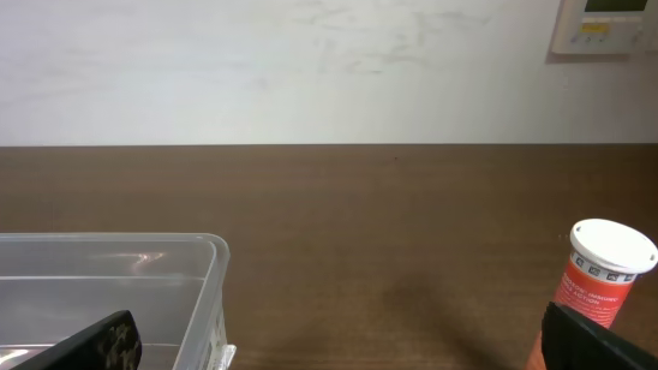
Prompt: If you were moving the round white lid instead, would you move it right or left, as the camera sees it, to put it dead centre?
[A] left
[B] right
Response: A

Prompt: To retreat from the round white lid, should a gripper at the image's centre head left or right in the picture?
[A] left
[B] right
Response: A

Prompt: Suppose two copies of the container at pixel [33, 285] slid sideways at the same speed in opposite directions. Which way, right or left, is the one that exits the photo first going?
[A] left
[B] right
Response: A

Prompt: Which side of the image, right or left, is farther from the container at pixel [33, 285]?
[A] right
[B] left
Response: A

